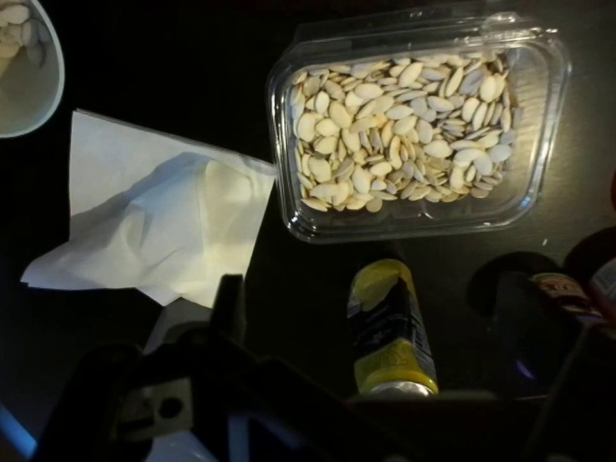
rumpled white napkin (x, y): x=160, y=219
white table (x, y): White table not found
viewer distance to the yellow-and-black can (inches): 14.7
